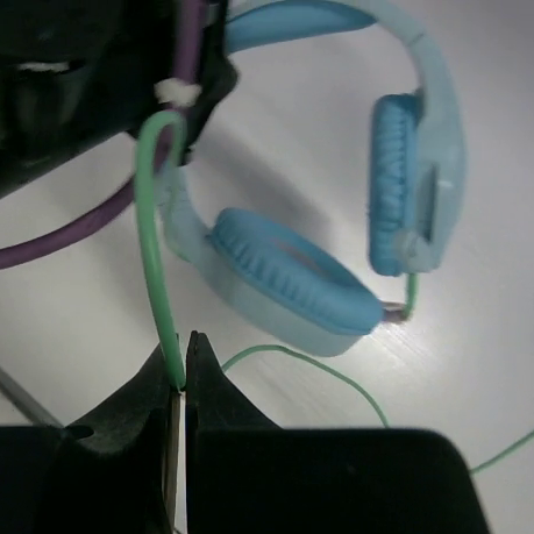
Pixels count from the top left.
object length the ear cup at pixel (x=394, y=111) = 10.0 cm
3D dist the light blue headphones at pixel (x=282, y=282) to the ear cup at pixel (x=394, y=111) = 11.3 cm
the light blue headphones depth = 25.9 cm
